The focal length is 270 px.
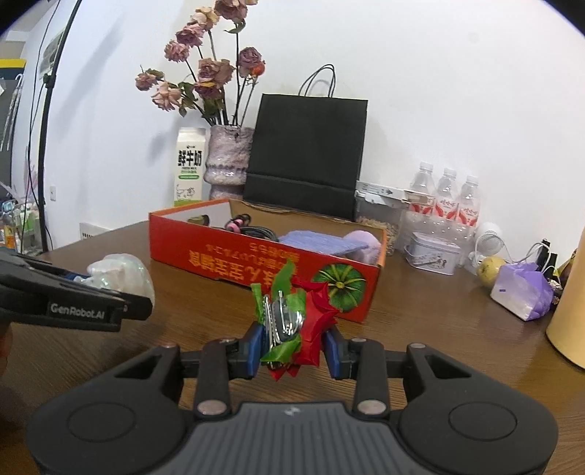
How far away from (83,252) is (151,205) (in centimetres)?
54.6

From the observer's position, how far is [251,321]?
0.894ft

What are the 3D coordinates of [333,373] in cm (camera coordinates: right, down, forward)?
(1.6, 4.4, 10.0)

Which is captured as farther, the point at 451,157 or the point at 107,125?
the point at 107,125

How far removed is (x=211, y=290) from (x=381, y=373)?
0.281 meters

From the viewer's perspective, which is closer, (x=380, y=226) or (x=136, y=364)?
(x=136, y=364)

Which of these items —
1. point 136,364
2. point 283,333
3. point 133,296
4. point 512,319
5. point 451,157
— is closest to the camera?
point 136,364

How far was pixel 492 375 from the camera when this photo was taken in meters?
0.215

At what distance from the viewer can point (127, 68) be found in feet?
2.365

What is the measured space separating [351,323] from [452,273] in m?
0.353

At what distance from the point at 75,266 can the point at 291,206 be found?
451 millimetres

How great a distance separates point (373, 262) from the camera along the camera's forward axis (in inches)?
14.63

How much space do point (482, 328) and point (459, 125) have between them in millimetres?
504

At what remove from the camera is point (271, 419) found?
52 mm

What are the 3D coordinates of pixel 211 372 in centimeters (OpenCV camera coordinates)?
(-2.4, 3.2, 7.2)

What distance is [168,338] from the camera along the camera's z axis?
223mm

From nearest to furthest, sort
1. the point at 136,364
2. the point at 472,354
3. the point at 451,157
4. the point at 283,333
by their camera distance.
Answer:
the point at 136,364, the point at 283,333, the point at 472,354, the point at 451,157

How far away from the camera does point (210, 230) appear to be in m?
0.321

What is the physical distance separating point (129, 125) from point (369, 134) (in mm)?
858

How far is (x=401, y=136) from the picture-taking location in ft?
1.894

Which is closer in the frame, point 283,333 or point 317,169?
point 283,333

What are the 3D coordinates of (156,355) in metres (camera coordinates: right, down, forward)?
(-0.045, 0.030, 0.078)

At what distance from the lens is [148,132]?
78.0 cm
